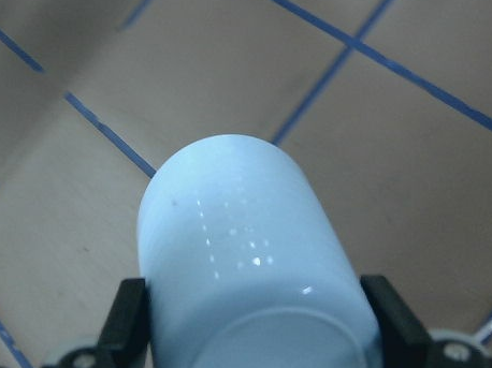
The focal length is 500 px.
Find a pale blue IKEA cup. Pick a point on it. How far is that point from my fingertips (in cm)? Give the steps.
Where the fingertips would meet: pixel (252, 300), depth ≈ 16.0 cm
Pale blue IKEA cup: pixel (258, 297), depth ≈ 12.0 cm
Forward = object depth - fingertip depth = 12.0 - 16.0 = -4.0 cm
Right of the fingertips ≈ -0.2 cm
Down from the fingertips ≈ -1.5 cm
Straight-line distance = √(forward² + right² + down²) = √((-4.0)² + (-0.2)² + (-1.5)²) = 4.3 cm
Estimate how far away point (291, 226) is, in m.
0.142
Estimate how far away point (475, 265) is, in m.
0.432
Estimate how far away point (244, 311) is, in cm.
11.9
